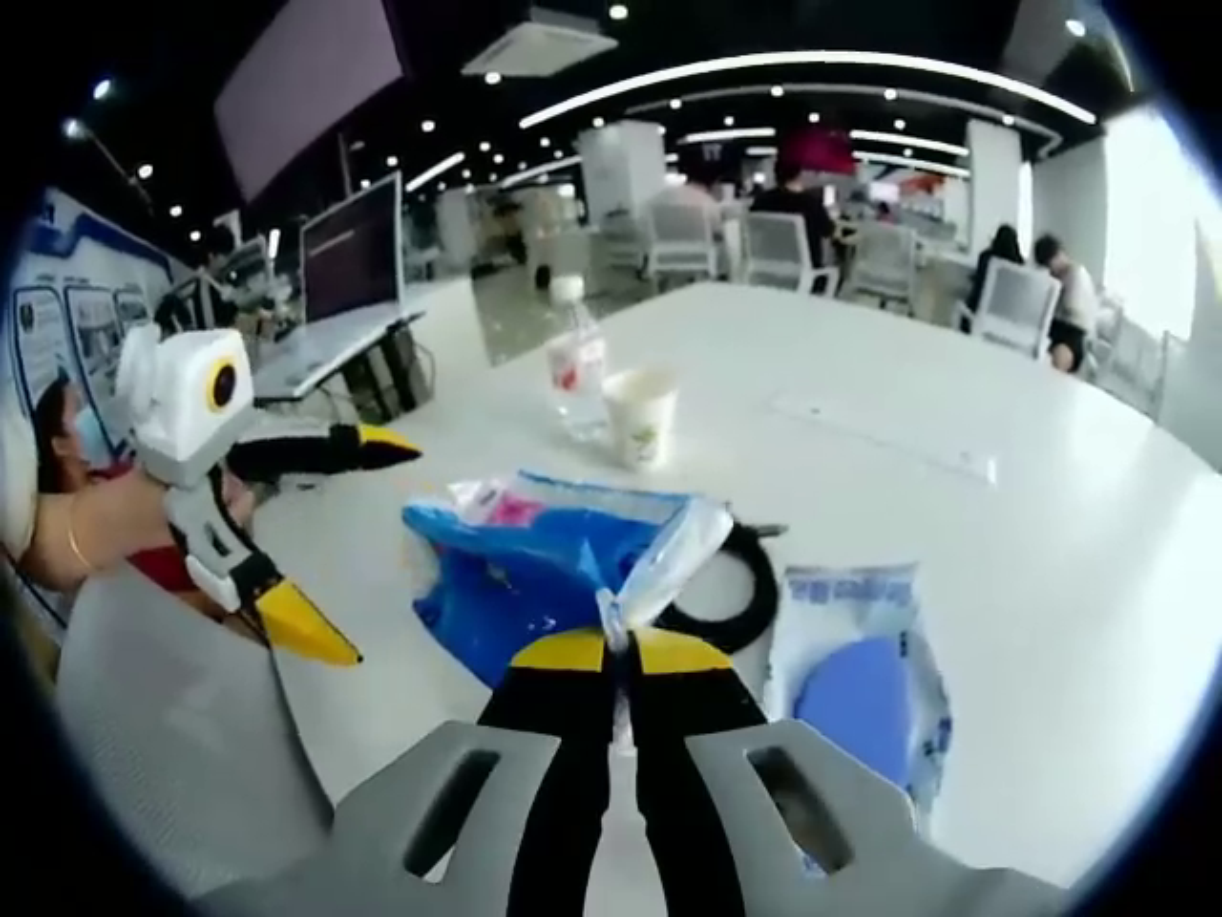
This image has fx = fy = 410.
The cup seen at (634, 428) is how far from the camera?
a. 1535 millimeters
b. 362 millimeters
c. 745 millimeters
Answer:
b
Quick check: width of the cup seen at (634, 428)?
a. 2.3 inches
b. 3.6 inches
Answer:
a
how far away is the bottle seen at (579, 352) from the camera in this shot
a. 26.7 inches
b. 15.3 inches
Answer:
b
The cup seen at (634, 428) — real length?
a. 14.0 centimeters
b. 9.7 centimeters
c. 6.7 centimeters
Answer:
b
